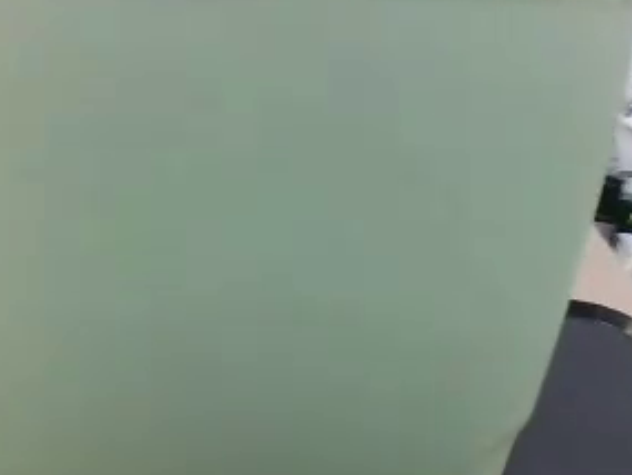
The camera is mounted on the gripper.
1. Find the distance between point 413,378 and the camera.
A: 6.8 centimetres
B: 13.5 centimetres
A: 6.8 centimetres
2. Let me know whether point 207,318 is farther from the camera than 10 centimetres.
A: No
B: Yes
A: No
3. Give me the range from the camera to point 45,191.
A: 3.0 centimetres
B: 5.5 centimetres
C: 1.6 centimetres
B: 5.5 centimetres
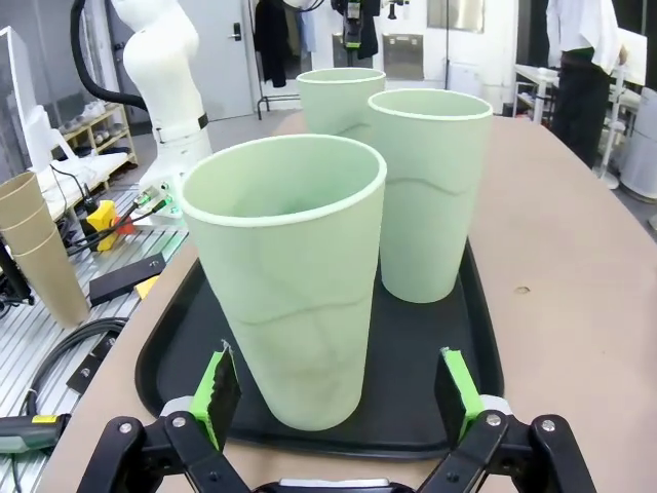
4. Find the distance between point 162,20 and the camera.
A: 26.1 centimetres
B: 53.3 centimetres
B: 53.3 centimetres
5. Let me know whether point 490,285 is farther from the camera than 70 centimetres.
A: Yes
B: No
B: No
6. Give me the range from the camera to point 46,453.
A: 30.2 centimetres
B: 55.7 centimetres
A: 30.2 centimetres
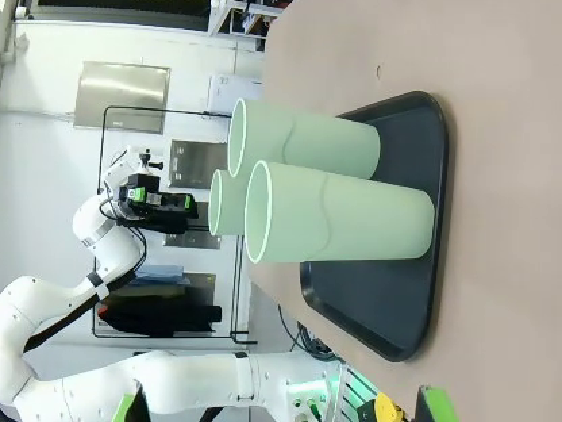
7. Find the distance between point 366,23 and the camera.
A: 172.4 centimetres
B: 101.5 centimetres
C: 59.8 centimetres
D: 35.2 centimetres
C: 59.8 centimetres
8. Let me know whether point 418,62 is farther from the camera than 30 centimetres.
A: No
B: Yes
B: Yes
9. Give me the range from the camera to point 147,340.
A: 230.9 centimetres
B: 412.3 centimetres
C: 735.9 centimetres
B: 412.3 centimetres
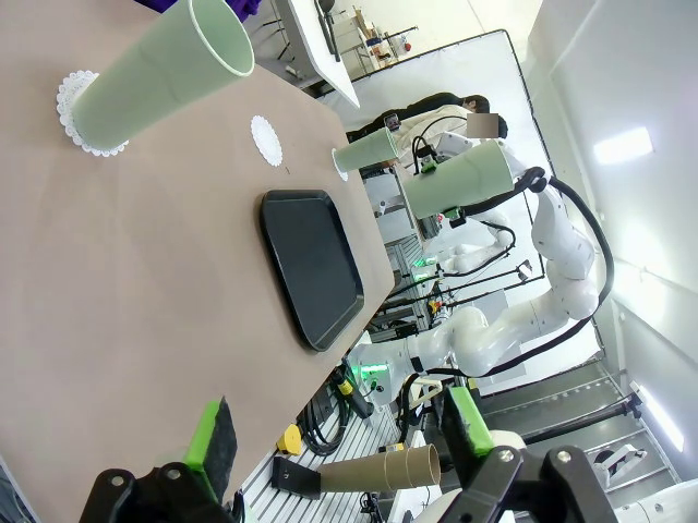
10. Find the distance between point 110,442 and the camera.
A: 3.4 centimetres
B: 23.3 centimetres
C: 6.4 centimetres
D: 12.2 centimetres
B: 23.3 centimetres
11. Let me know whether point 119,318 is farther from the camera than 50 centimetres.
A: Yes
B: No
B: No
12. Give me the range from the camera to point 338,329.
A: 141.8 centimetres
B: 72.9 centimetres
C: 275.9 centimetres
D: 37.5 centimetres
B: 72.9 centimetres
